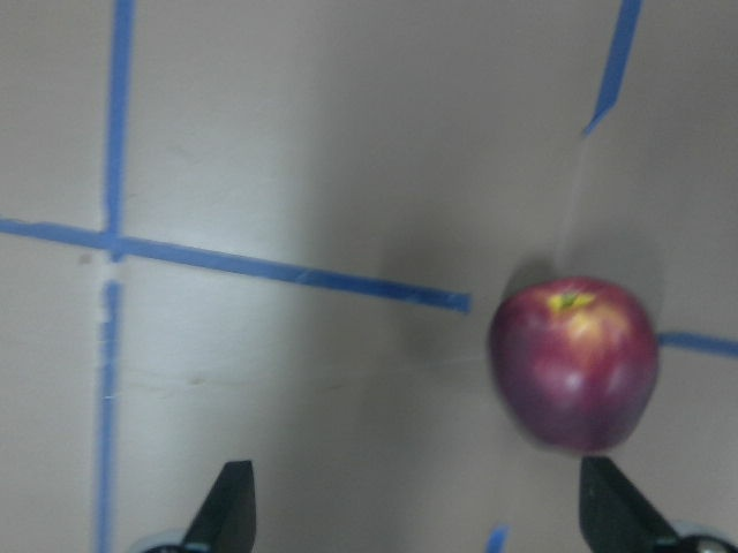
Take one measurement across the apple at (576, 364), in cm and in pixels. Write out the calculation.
Real span ≈ 7.3 cm
Edge pixels: (495, 381), (657, 349)
Span in pixels = √((657 − 495)² + (381 − 349)²) = 165 px
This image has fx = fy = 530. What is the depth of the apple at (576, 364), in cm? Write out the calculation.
Distance = focal length × real span ÷ span in pixels = 530 × 7.3 ÷ 165 = 23.4 cm
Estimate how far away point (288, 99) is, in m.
0.27
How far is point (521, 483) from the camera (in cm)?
31.8
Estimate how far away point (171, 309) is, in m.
0.30
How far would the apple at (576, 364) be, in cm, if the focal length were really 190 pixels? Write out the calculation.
Distance = focal length × real span ÷ span in pixels = 190 × 7.3 ÷ 165 = 8.4 cm
